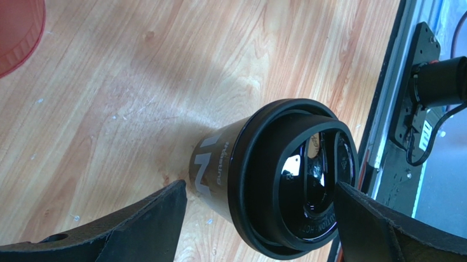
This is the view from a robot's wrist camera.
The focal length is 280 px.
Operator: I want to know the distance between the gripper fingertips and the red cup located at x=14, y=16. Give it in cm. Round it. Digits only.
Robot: 13
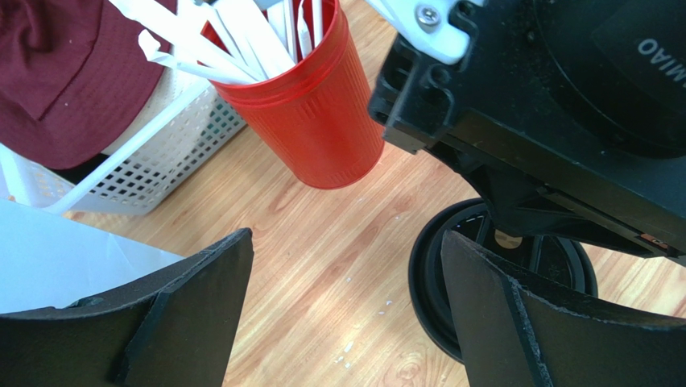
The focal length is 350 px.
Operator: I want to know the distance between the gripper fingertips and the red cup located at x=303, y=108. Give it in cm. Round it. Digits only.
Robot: 12
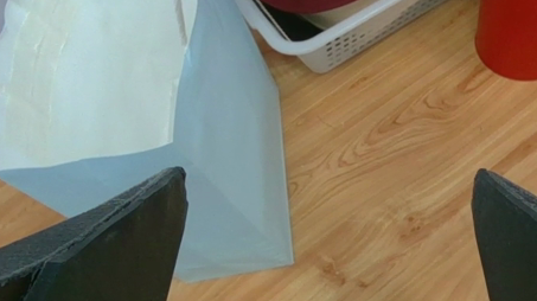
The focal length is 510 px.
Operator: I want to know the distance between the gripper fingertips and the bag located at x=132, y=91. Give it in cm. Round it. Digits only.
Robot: 39
